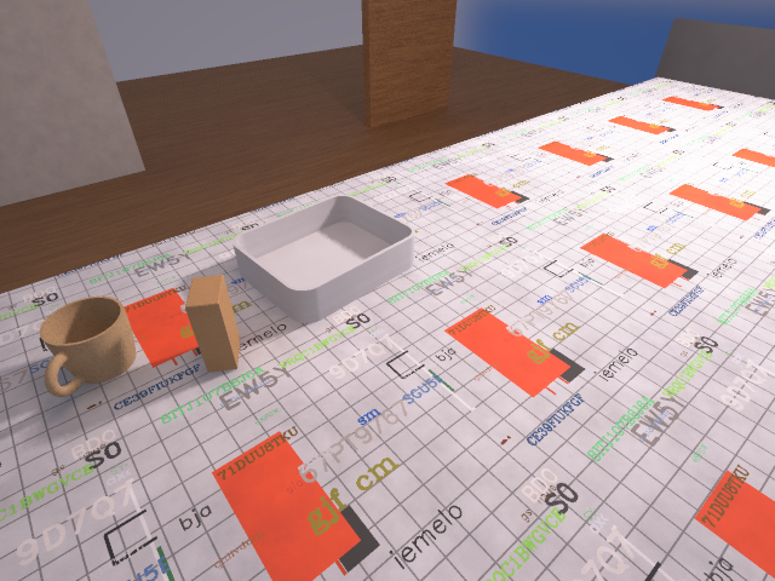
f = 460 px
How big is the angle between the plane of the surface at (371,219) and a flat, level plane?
approx. 90 degrees
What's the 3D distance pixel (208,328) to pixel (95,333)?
approx. 15.9 cm
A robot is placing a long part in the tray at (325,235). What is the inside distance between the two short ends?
approx. 19.4 cm
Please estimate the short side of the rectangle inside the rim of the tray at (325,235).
approx. 15.8 cm
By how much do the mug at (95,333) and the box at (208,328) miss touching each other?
approx. 7.4 cm
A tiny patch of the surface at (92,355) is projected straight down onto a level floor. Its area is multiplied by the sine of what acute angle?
approx. 4 degrees
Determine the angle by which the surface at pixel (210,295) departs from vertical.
approx. 90 degrees
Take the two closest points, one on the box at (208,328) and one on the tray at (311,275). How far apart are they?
approx. 6.2 cm
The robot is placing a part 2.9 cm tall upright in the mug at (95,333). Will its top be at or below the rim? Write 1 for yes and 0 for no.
1
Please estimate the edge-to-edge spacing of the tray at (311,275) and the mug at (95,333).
approx. 14.9 cm
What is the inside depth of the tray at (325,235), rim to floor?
approx. 4.5 cm
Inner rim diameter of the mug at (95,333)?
approx. 6.9 cm
